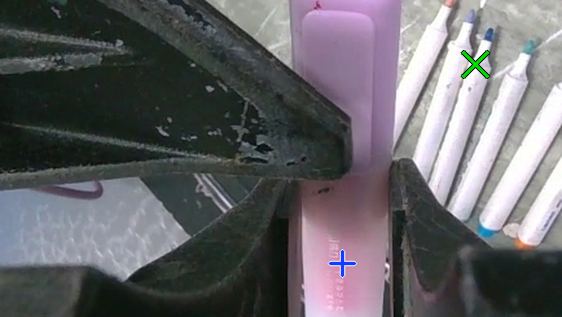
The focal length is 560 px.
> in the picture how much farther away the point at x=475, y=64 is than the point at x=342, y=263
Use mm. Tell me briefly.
Relative to the point at x=342, y=263, the point at x=475, y=64 is further back by 158 millimetres.
